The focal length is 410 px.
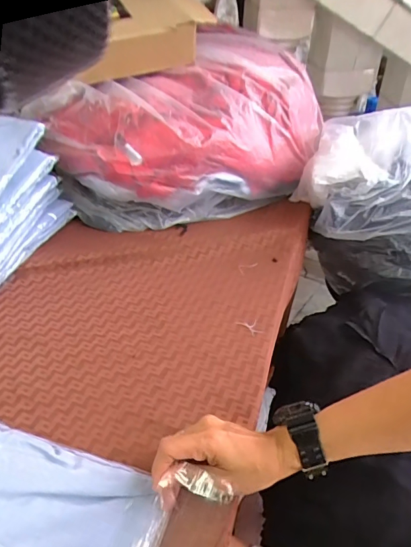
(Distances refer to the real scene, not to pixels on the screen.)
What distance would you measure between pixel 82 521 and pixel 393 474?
315mm

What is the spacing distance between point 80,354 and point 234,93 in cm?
49.7

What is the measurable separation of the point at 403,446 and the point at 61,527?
0.320 meters

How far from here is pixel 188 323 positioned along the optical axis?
0.601 m

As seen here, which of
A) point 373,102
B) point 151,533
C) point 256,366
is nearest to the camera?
point 151,533

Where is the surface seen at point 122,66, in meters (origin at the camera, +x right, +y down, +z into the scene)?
(-0.146, -0.365, 0.716)

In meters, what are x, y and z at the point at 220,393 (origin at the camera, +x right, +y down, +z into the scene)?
(0.019, 0.150, 0.511)

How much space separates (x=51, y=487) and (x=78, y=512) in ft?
0.118

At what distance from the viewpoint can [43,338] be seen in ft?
1.893

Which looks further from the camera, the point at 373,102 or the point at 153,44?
the point at 373,102

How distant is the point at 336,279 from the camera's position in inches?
32.07

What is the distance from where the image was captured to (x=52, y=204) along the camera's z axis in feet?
2.310

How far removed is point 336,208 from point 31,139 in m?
0.514

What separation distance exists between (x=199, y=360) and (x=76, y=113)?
0.443m

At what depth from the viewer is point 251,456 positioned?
15.08 inches

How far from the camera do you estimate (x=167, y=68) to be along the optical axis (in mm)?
720

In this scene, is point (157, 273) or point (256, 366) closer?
point (256, 366)

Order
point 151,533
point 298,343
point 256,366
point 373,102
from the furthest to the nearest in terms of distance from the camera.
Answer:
point 373,102 → point 298,343 → point 256,366 → point 151,533

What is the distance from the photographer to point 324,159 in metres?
0.701

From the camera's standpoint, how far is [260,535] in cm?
52.2

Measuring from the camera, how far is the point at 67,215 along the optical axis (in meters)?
0.745

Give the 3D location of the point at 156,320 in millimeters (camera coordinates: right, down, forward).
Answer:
(-73, 70, 607)

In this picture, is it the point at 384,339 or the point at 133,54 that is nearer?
the point at 384,339
